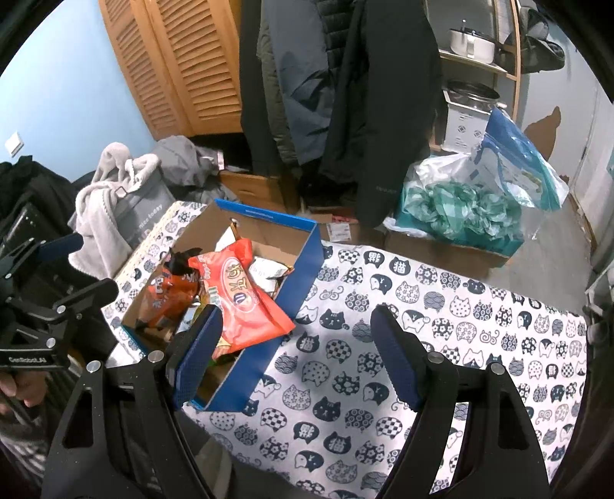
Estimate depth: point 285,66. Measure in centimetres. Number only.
43.8
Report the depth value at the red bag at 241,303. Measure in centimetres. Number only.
25.5
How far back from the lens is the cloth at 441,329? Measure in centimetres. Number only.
32.1
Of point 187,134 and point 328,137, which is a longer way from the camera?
point 187,134
